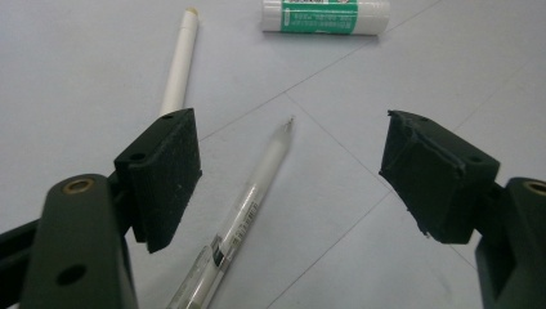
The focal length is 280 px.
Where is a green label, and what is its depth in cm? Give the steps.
Pixel: (326, 16)
Endpoints: (282, 16), (357, 16)
Size in the image = 357 - 282 = 75 px
Actual size ≈ 5.6 cm
Distance from the camera = focal length * actual size / size in the image = 280 * 5.6 / 75 = 20.9 cm
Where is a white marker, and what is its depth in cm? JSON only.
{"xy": [177, 81], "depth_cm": 18.0}
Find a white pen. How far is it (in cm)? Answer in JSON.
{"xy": [193, 294], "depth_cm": 12.0}
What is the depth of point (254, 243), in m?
0.138
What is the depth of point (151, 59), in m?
0.200
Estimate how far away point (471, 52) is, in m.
0.224
